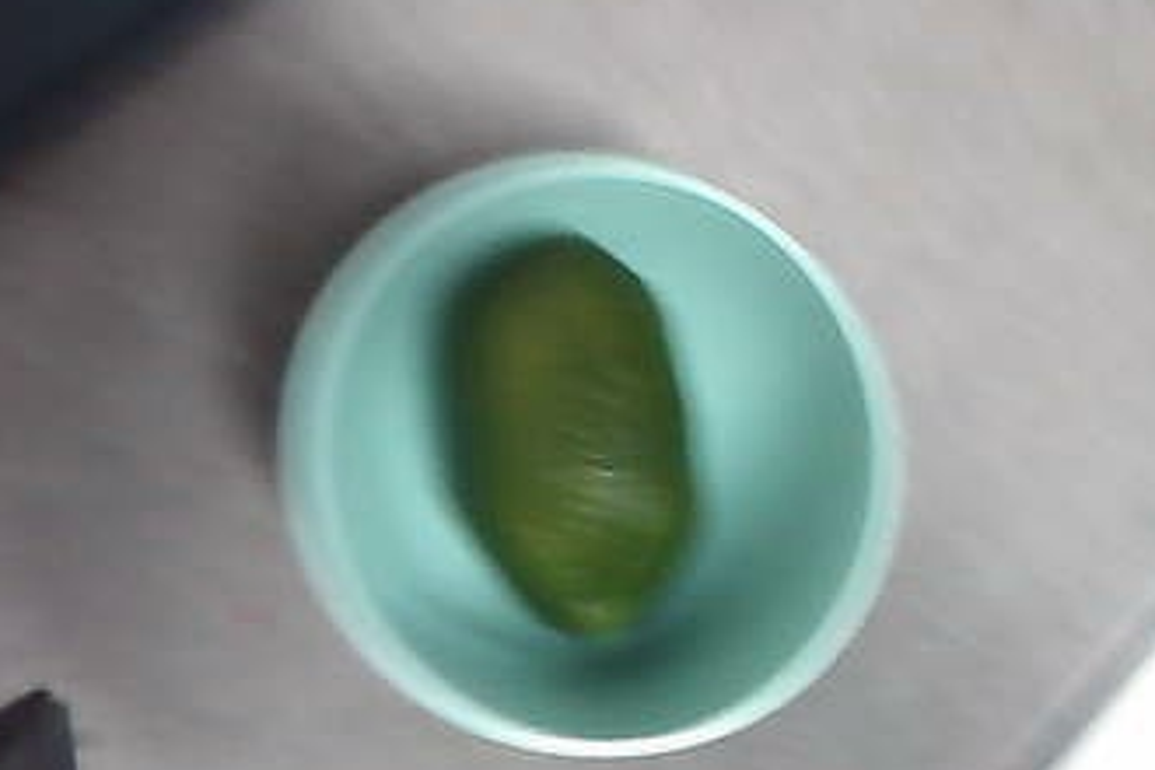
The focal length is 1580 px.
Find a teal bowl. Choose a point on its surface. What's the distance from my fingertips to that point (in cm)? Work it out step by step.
Where the fingertips would meet: at (680, 726), depth ≈ 12.3 cm
Teal bowl: at (792, 414), depth ≈ 35.5 cm
Ahead = object depth − fingertip depth = 35.5 − 12.3 = 23.2 cm
Right of the fingertips ≈ 2.7 cm
Down from the fingertips ≈ -1.4 cm
Total distance = √(ahead² + right² + down²) = √(23.2² + 2.7² + (-1.4)²) = 23.4 cm
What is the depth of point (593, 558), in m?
0.323
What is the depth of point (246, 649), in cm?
35.1
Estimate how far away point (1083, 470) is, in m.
0.396
